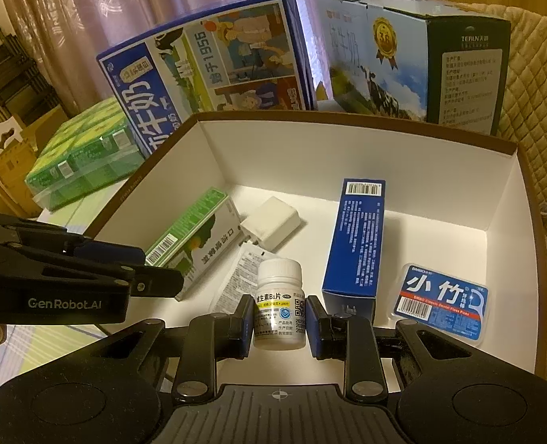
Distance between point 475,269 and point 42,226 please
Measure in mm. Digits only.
367
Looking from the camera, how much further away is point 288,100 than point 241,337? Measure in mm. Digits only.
267
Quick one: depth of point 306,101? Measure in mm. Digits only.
365
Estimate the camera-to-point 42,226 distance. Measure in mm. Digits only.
158
